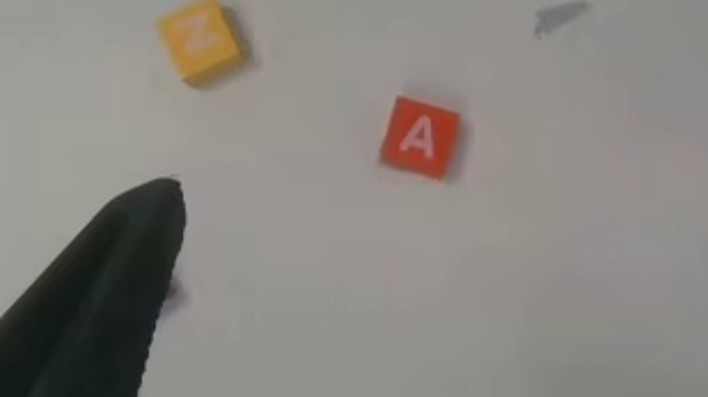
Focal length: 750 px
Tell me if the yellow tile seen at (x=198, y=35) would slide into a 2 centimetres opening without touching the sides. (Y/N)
N
